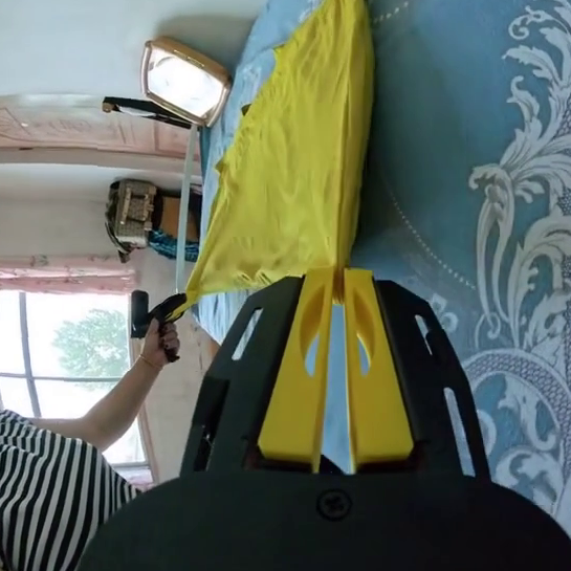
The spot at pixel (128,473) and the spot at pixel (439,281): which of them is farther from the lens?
The spot at pixel (128,473), it's more distant.
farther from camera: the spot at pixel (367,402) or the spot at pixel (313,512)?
I'd go with the spot at pixel (367,402).
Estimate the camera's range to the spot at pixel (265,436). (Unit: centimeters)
I'd say 6.4cm.
